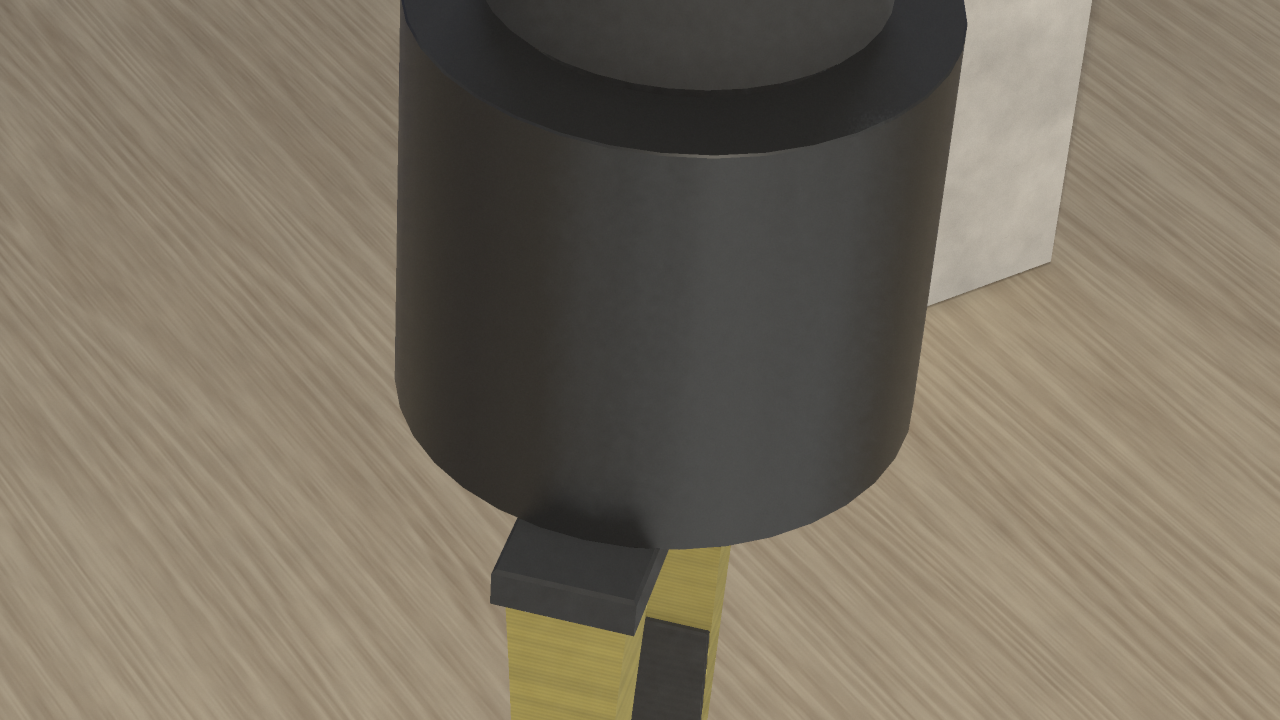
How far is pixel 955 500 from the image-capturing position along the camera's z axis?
6.846 feet

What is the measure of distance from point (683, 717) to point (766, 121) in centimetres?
15.7

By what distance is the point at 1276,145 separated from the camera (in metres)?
2.446

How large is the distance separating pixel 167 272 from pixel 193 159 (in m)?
0.142

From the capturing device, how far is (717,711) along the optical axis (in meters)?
1.917

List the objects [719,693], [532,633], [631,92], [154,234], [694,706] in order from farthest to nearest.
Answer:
[154,234] → [719,693] → [694,706] → [532,633] → [631,92]

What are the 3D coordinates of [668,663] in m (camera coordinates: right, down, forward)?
(0.004, 0.047, 0.499)

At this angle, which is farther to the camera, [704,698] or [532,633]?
[704,698]

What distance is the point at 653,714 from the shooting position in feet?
1.663

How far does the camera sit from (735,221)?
0.373m

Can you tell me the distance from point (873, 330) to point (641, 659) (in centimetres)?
12.0

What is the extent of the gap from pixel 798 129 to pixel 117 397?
1.794 m

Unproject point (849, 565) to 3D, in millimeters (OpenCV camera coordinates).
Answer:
(133, 130, 2030)

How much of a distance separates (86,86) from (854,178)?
210.6 centimetres

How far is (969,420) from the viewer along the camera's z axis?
7.069 ft

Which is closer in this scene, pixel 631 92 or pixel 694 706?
pixel 631 92

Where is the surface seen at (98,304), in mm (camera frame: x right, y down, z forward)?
(-373, -38, 2208)

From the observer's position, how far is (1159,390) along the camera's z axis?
2192 millimetres

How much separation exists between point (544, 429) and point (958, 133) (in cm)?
179.3

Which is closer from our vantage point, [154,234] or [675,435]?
[675,435]

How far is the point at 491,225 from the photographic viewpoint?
1.255 ft

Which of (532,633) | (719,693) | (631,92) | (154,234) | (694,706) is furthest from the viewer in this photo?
(154,234)

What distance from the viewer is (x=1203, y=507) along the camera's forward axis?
2094mm
